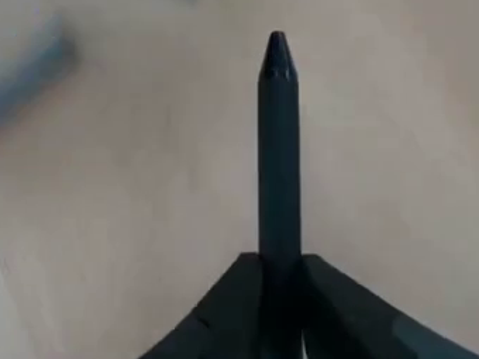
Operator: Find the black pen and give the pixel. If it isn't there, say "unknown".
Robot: (278,144)
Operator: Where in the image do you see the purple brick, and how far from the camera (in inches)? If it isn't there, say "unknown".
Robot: unknown
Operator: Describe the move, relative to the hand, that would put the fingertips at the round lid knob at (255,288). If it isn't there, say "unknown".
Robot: unknown
